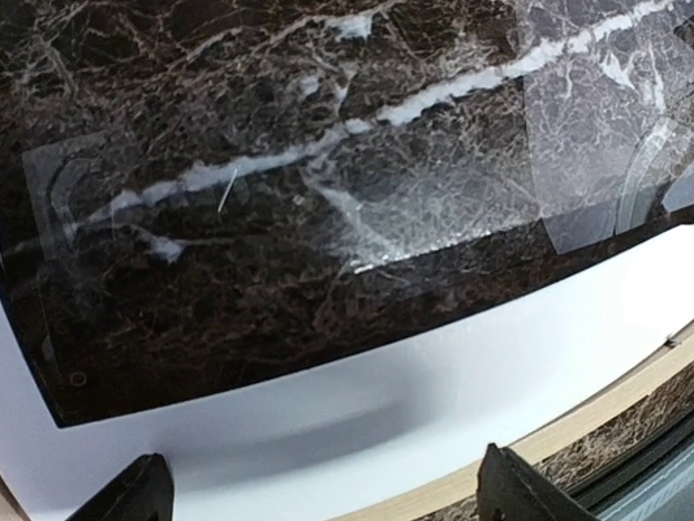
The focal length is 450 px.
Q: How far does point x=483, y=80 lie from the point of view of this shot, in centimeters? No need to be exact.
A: 11 cm.
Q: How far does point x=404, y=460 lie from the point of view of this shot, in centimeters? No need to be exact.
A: 12 cm.
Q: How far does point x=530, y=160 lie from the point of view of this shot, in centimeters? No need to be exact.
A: 13 cm.
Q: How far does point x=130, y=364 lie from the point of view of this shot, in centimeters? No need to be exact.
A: 11 cm.
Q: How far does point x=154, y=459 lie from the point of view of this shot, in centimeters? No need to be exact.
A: 9 cm.
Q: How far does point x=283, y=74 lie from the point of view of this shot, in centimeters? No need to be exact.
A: 10 cm.
